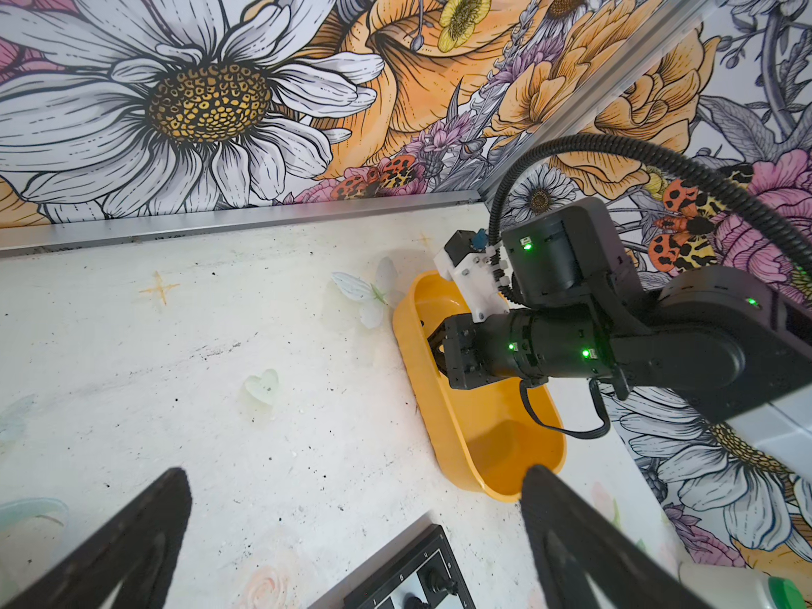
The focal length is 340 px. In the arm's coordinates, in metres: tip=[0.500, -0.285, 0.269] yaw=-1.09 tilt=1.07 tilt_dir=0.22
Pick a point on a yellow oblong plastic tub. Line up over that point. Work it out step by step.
Yellow oblong plastic tub: at (490, 442)
Spot straight below the gripper: (228, 511)
Error right in the picture ≈ 0.304 m
Error up in the picture ≈ 0.068 m
Picture right, in the arm's axes = (cos(yaw), sin(yaw)) = (cos(-1.09), sin(-1.09)) = (0.462, -0.887)
Picture up, in the arm's axes = (-sin(yaw), cos(yaw)) = (0.887, 0.462)
Move = error right * picture right + error up * picture up = 0.304 * (0.462, -0.887) + 0.068 * (0.887, 0.462) = (0.201, -0.238) m
Goal = tip + move = (0.500, -0.285) + (0.201, -0.238) = (0.701, -0.523) m
Distance to move = sqrt(0.201^2 + (-0.238)^2) = 0.312 m
Lined up already (within 0.02 m)? 0.312 >= 0.02, so no
